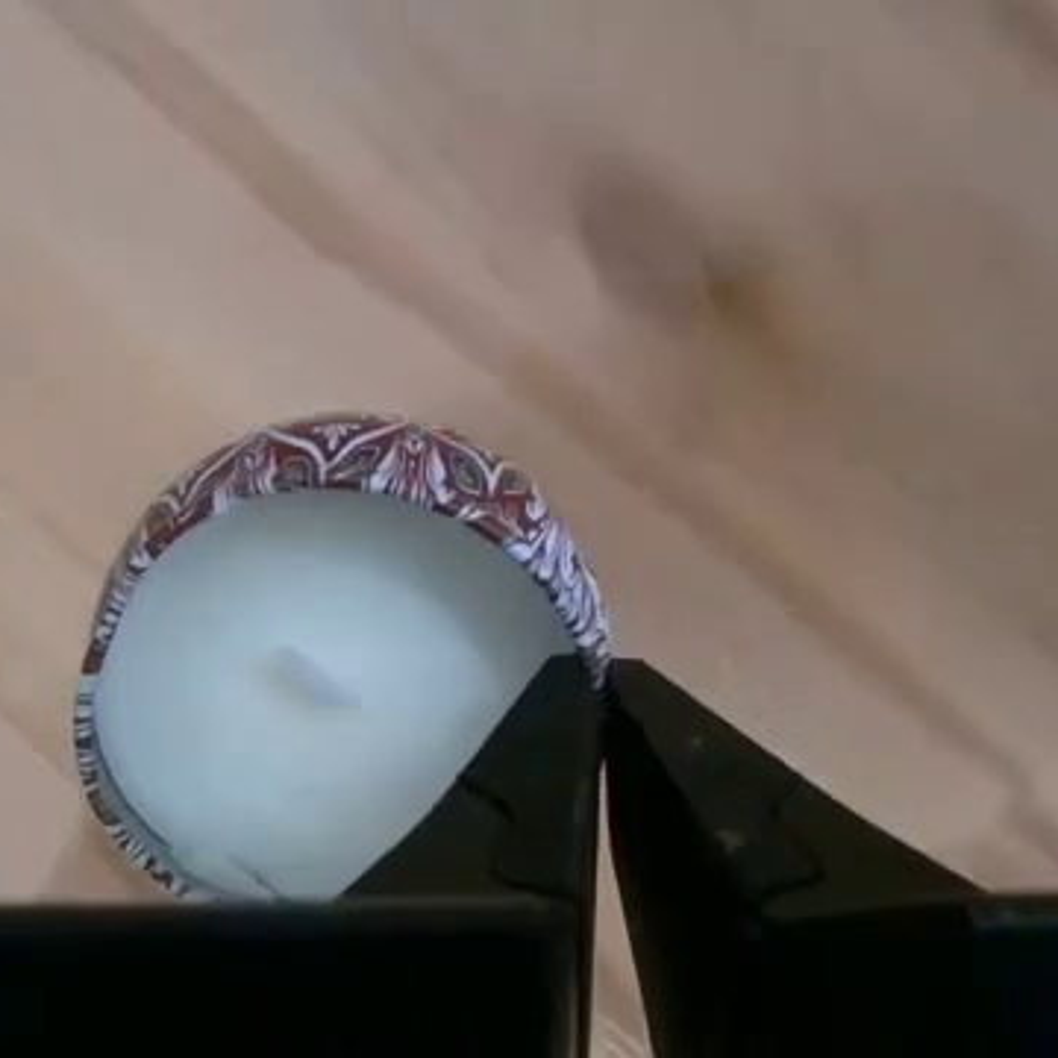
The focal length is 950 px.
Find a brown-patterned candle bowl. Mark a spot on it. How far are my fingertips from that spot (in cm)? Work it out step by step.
Where the fingertips would meet: at (615, 696), depth ≈ 10.9 cm
Brown-patterned candle bowl: at (348, 592), depth ≈ 11.3 cm
Forward = object depth - fingertip depth = 11.3 - 10.9 = 0.4 cm
Right of the fingertips ≈ -3.1 cm
Down from the fingertips ≈ -1.2 cm
Total distance = √(forward² + right² + down²) = √(0.4² + (-3.1)² + (-1.2)²) = 3.3 cm
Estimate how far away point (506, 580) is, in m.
0.112
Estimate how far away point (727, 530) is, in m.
0.157
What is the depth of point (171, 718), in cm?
11.3
